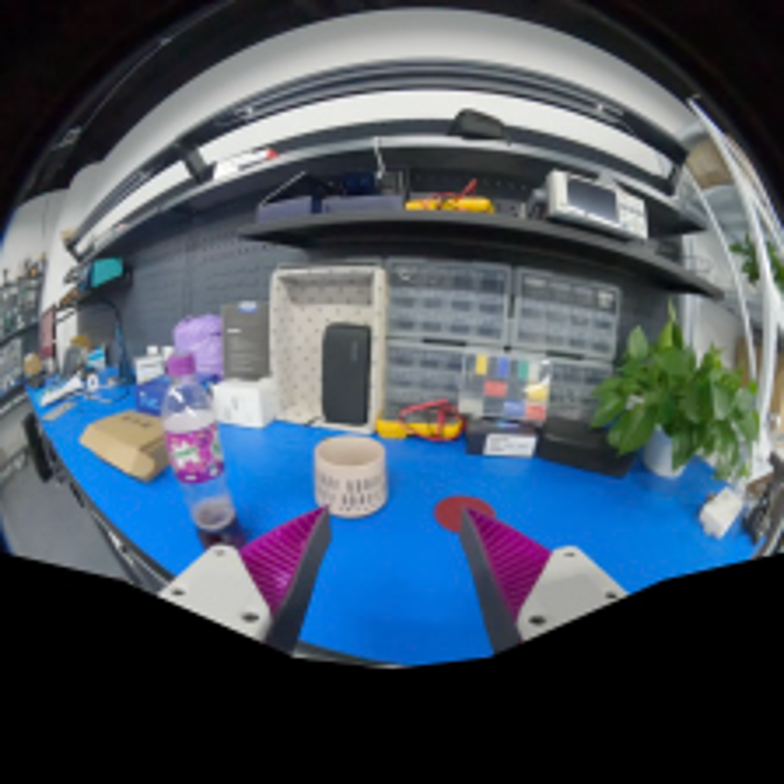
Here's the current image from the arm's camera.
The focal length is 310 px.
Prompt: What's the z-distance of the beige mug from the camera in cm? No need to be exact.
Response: 36

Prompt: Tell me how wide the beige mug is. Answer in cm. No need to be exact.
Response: 9

